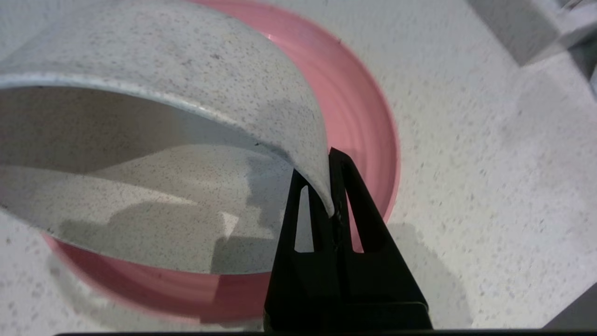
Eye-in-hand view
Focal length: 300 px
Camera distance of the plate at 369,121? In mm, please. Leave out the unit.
207
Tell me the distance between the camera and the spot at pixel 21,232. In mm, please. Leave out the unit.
158
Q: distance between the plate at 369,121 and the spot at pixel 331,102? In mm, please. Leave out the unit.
31
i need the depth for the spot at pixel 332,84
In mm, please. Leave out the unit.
220
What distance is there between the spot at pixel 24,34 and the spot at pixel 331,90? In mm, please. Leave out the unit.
214
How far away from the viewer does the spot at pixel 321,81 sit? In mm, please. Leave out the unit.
222
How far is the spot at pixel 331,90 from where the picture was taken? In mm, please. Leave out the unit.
219
